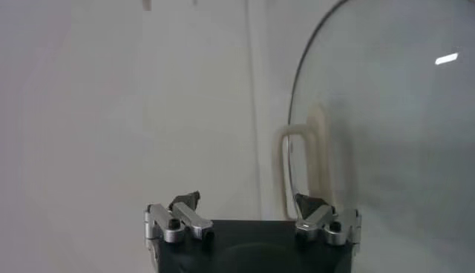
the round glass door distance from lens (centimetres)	18
